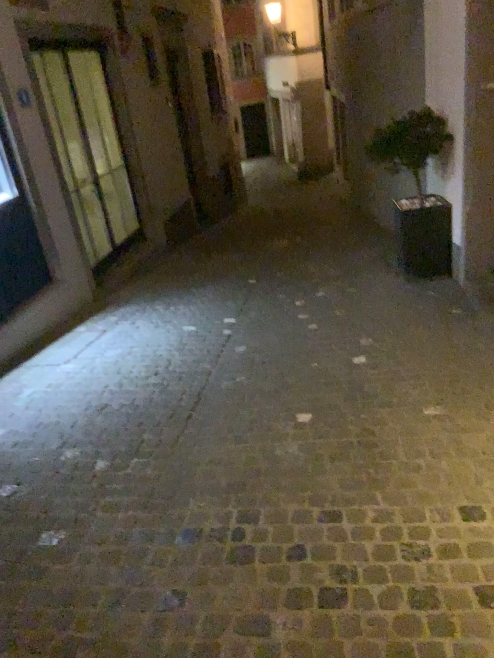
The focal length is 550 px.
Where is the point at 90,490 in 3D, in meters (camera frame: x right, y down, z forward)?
(-0.74, 0.81, 2.63)

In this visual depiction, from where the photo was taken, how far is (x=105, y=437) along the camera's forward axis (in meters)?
3.12

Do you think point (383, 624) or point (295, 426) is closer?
point (383, 624)

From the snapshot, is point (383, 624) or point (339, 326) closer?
point (383, 624)

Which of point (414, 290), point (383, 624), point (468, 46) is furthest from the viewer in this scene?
point (414, 290)

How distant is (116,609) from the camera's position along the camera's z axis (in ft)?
6.34

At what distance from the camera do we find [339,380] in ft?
11.2

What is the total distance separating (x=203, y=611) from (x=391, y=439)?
1251 millimetres

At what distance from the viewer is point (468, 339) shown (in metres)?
3.71

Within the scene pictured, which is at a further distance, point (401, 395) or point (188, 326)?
point (188, 326)

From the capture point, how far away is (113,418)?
3.33 m

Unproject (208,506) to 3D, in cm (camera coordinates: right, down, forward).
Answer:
(-16, 80, 240)

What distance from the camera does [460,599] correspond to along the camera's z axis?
1739 mm

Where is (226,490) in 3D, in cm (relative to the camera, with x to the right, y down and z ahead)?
(-9, 77, 249)

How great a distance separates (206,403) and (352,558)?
5.29 feet

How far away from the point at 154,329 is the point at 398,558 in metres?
3.37

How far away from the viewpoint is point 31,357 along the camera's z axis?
4.61 metres

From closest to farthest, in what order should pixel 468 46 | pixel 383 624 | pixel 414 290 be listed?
pixel 383 624, pixel 468 46, pixel 414 290

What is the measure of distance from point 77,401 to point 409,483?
7.27 ft

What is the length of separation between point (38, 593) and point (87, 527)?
370 mm

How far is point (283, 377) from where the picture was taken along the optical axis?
11.9ft

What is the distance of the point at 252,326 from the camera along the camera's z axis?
15.5 ft

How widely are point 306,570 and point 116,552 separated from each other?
30.6 inches
